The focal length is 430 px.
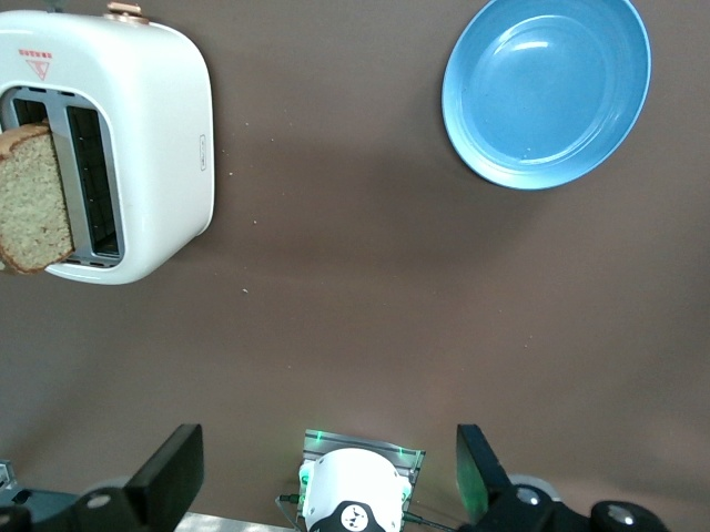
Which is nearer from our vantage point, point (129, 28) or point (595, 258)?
point (129, 28)

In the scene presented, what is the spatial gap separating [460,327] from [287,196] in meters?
0.29

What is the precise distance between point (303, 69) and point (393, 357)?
15.28 inches

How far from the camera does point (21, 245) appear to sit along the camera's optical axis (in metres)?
0.33

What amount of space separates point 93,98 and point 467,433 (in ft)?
1.16

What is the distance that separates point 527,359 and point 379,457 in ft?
0.91

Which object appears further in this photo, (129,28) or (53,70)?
(129,28)

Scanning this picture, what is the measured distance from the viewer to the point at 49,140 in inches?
13.59

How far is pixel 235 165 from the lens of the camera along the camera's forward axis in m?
0.51

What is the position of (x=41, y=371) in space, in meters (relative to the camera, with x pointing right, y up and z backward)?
(-0.504, -0.161, -0.676)

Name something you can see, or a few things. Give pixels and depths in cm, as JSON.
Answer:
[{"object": "blue plate", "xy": [549, 89], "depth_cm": 44.1}, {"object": "toaster", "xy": [155, 134], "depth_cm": 36.1}]

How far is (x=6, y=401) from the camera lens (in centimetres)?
71.2

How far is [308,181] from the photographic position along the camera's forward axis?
50.8 cm

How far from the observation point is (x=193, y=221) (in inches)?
18.40

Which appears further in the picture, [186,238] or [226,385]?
[226,385]

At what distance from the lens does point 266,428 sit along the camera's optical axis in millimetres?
693

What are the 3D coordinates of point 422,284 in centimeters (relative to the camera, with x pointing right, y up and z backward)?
(8.2, -1.8, -55.7)

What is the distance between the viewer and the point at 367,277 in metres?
0.56
